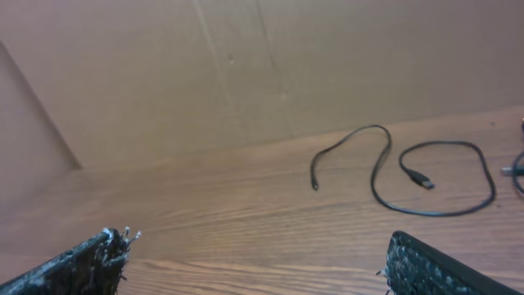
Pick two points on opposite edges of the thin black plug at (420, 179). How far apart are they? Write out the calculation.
Actual size ≈ 4.7 cm
Edge pixels: (407, 170), (433, 188)
Apparent size = √((433 - 407)² + (188 - 170)²) = 32 px
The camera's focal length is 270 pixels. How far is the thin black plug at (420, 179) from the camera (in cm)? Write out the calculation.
Distance from the camera = focal length · actual size / apparent size = 270 · 4.7 / 32 = 39.7 cm
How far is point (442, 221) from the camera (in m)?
0.333
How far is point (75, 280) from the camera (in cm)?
6.9
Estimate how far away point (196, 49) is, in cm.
64.0
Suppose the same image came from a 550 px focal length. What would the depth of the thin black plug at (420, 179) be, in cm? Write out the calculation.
Distance from the camera = focal length · actual size / apparent size = 550 · 4.7 / 32 = 80.8 cm
